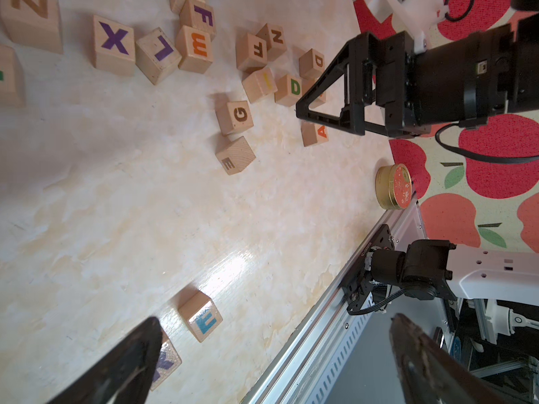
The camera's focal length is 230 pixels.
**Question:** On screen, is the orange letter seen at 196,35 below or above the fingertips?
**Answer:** above

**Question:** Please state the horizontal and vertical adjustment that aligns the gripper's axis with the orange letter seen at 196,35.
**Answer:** 78 mm to the left, 123 mm up

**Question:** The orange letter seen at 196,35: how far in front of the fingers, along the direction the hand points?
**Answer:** roughly 220 mm

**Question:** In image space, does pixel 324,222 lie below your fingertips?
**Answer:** no

